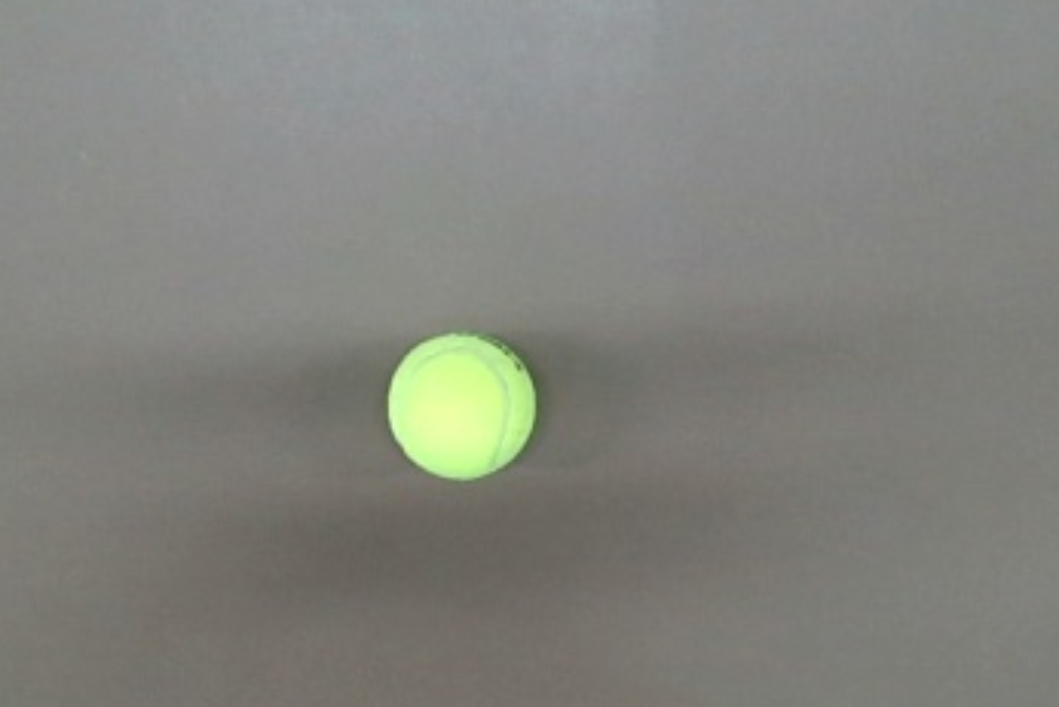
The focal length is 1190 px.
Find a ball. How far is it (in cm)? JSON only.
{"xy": [463, 405], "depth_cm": 48.5}
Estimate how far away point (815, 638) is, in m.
0.575
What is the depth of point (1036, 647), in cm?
57.0
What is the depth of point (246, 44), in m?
0.543
